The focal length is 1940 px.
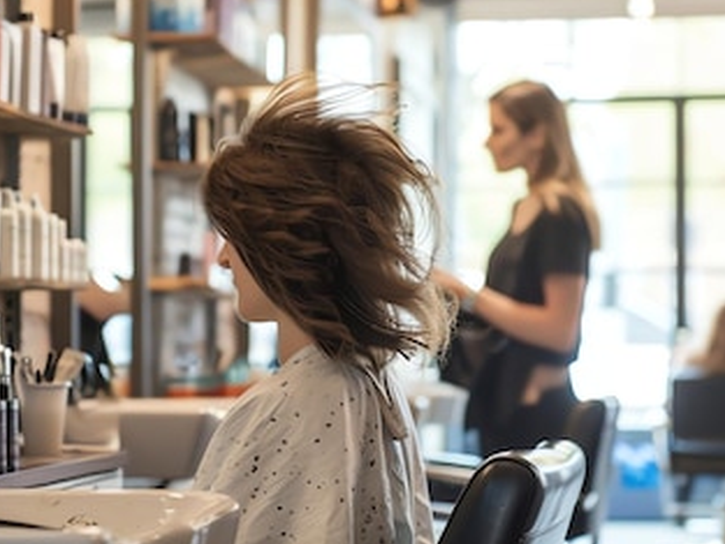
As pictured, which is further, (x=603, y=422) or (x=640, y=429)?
(x=640, y=429)

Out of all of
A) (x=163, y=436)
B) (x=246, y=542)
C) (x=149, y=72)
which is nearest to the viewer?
(x=246, y=542)

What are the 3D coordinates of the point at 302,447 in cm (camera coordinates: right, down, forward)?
(-7, 21, 226)

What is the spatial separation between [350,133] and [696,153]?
855cm

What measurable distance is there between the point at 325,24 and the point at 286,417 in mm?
5218

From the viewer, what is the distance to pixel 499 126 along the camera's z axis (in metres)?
4.05

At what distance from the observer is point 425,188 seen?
2.40 m

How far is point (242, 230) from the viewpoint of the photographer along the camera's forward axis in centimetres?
232

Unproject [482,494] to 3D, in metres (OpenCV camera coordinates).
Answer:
(0.13, 0.24, 2.13)

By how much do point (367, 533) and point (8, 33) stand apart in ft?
5.03

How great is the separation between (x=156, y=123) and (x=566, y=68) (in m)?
5.84

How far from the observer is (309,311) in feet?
7.64

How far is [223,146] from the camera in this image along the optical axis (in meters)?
2.37

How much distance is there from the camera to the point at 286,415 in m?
2.28

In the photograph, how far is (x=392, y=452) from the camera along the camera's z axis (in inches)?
91.9

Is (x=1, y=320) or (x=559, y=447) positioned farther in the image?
(x=1, y=320)

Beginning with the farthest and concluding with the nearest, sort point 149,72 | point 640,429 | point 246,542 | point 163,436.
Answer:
point 640,429
point 149,72
point 163,436
point 246,542

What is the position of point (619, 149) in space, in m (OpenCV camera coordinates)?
(1.43, -0.68, 10.73)

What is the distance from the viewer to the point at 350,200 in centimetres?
232

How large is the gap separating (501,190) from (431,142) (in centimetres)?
60

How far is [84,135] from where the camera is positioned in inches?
151

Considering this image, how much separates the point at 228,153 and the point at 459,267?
867cm
